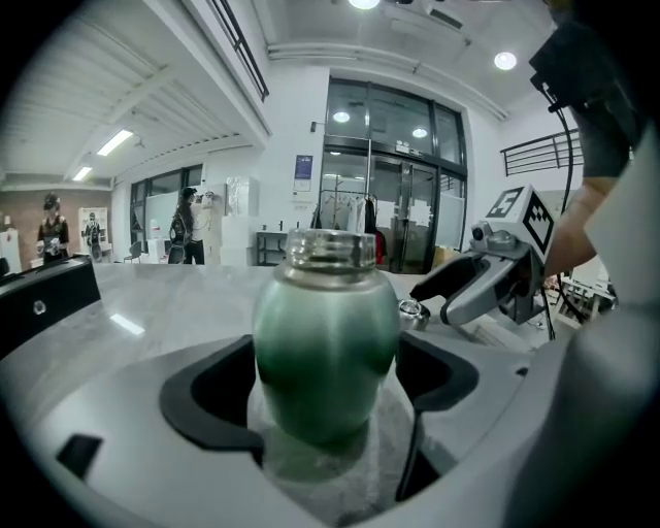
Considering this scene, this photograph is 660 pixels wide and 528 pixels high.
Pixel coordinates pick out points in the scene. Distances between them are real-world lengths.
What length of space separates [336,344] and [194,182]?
4.683 meters

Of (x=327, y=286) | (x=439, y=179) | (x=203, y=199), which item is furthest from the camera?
(x=439, y=179)

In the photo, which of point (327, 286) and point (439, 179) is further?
point (439, 179)

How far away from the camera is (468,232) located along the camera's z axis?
308.3 centimetres

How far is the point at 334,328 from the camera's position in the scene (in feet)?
0.246

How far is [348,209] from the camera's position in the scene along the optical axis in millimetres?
2777

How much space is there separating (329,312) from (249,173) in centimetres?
335.8

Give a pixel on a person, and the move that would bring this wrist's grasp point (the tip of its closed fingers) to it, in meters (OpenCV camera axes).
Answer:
[188,222], offset (-1.898, -0.616, 1.527)

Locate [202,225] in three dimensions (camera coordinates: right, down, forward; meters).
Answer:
(-2.253, -0.693, 2.298)

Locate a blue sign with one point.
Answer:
[301, 168]

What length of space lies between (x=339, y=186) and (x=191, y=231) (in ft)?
8.699

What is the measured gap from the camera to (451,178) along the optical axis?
298.6 centimetres

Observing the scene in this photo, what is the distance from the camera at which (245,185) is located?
2.285 meters

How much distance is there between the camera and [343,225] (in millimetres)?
2834

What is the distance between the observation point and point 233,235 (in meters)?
2.307

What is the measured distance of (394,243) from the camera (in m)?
3.252

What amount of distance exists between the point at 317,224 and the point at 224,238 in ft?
5.315

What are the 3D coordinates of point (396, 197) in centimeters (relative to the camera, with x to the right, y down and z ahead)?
(146.3, -142.5, 301.7)

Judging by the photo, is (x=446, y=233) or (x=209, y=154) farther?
(x=446, y=233)
